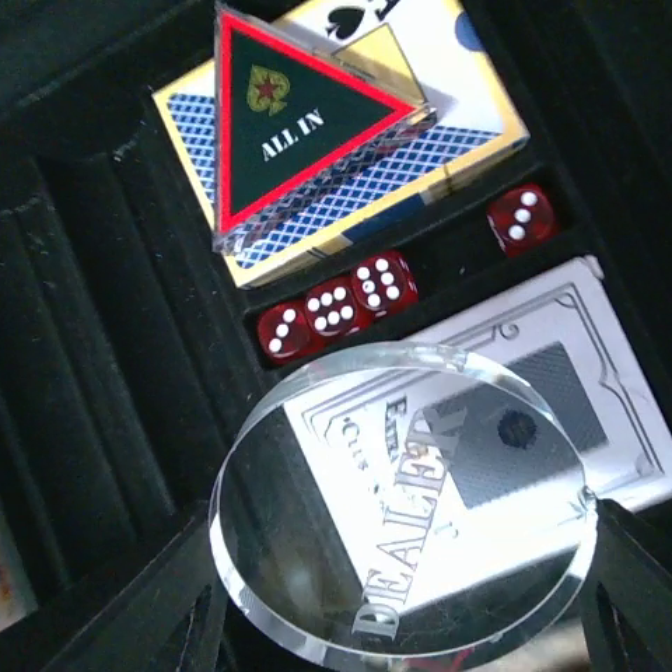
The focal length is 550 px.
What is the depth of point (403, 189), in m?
0.15
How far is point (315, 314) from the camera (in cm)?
15.9
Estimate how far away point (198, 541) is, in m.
0.08
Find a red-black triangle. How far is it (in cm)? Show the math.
Pixel: (357, 111)
Edges: (221, 232), (317, 57)
Size in the image = √((317 - 221)² + (232 - 57)²) = 200 px
Real size ≈ 5.3 cm
Depth = focal length · real size / size in the image = 550 · 5.3 / 200 = 14.6 cm
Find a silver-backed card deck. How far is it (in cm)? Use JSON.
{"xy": [506, 511], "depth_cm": 9.0}
